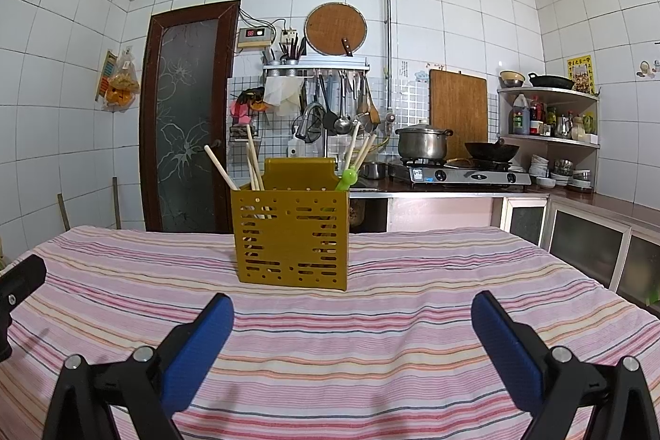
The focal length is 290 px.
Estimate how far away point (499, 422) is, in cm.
14.6
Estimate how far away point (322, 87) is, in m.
1.510
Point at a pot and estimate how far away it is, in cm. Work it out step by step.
Location: (419, 140)
Endpoints: (398, 141), (446, 141)
Apparent span = 446 - 398 = 48 px
Actual span ≈ 23.2 cm
Distance = focal length · actual span / apparent span = 290 · 23.2 / 48 = 140.2 cm
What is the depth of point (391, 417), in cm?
16.6
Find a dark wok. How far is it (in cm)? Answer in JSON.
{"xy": [500, 153], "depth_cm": 135.6}
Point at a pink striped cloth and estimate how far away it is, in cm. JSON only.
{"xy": [364, 397], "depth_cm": 18.7}
